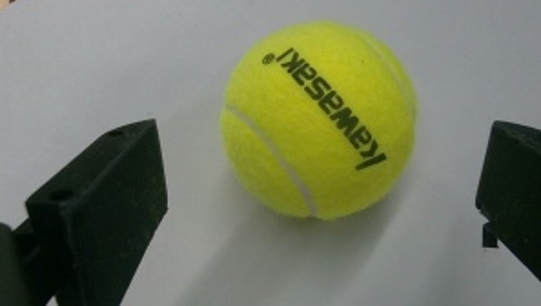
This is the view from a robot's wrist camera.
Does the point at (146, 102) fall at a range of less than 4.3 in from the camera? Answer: no
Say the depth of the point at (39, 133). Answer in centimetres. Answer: approximately 17.1 cm
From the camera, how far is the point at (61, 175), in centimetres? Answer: approximately 7.6 cm
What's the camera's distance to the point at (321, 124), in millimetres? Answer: approximately 107 mm
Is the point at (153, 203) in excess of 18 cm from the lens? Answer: no
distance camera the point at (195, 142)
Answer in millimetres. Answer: approximately 171 mm
